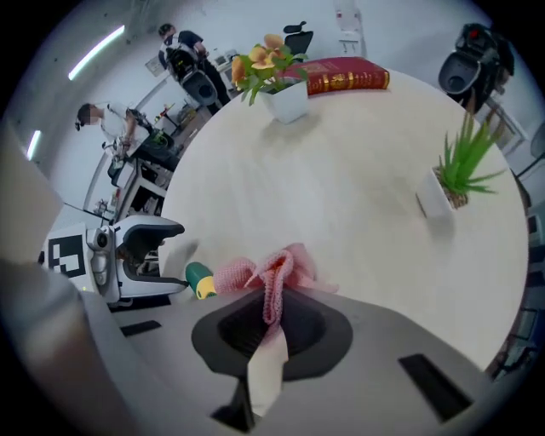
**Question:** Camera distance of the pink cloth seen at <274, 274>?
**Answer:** 10.0 centimeters

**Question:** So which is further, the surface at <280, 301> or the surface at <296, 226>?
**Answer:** the surface at <296, 226>

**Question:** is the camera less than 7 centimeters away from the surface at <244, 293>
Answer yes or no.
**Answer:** no

